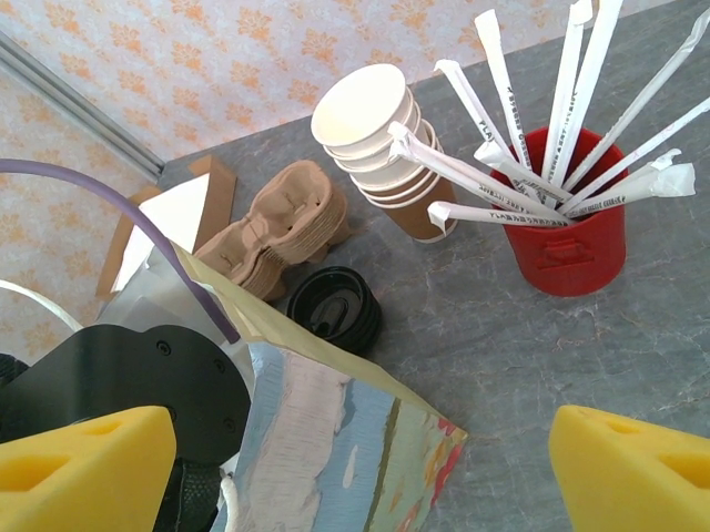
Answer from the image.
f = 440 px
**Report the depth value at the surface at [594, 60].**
About 29.6 cm from the camera.

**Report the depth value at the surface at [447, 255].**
About 46.5 cm from the camera.

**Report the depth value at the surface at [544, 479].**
About 32.8 cm from the camera.

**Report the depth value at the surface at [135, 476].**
About 7.9 cm from the camera.

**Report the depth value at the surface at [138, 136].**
About 88.1 cm from the camera.

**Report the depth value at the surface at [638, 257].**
About 37.1 cm from the camera.

